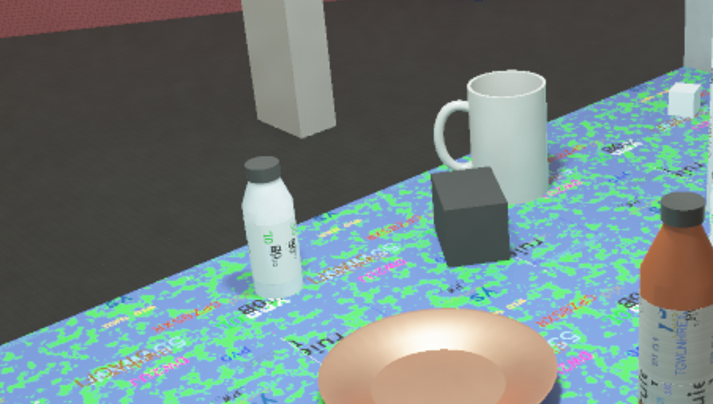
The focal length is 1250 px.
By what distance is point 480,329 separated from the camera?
1.022 meters

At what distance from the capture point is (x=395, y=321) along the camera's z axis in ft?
3.405

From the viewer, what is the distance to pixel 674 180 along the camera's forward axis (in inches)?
50.14

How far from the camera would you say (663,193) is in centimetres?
124.9

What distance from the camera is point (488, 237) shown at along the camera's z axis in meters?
1.140

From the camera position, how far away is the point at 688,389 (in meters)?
0.872

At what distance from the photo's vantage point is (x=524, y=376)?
0.958m

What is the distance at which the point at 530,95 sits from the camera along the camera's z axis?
121.5cm
